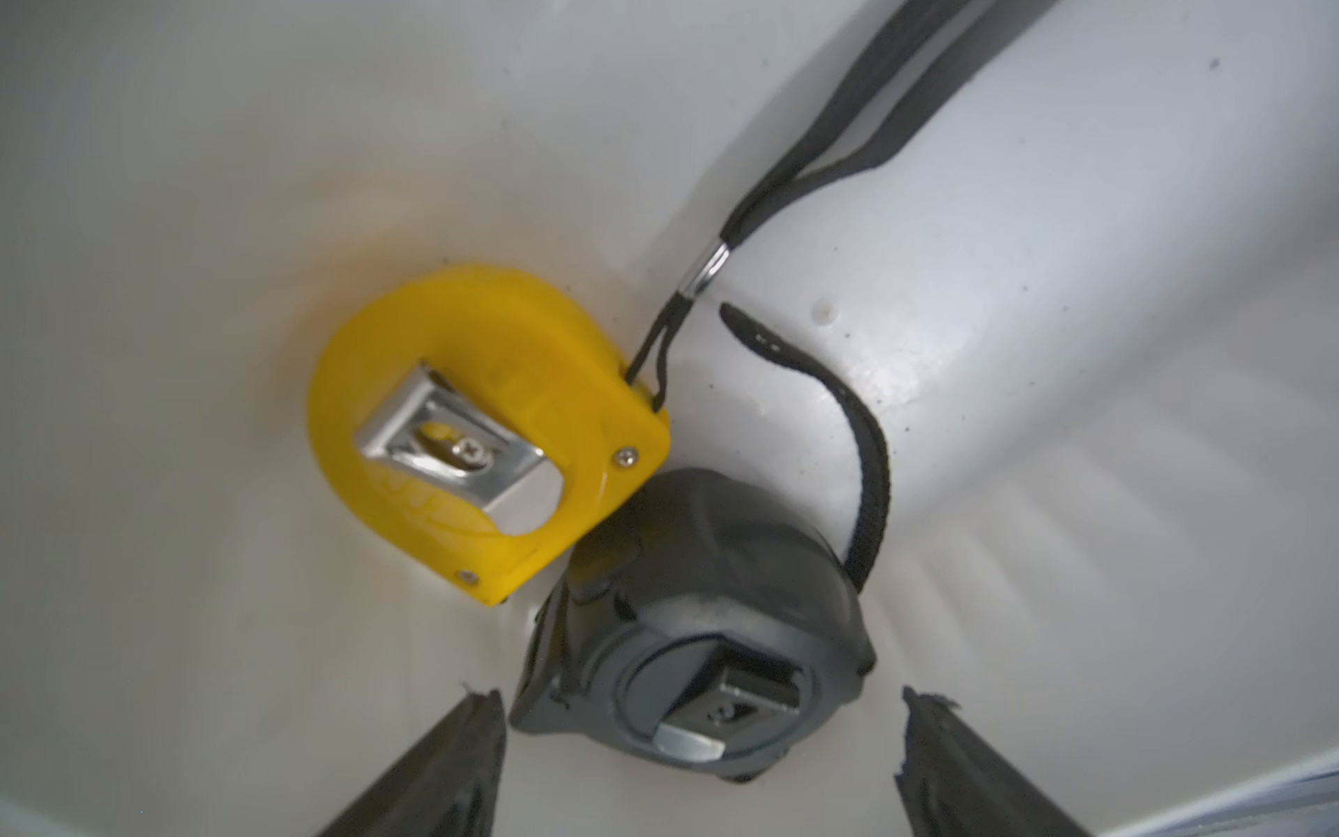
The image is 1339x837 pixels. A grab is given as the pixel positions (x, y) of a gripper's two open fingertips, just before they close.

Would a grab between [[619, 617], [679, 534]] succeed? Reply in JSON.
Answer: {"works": false, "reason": "too_narrow"}

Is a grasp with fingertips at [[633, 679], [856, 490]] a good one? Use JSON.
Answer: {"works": true}

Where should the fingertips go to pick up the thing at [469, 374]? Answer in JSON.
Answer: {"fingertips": [[510, 649], [739, 425]]}

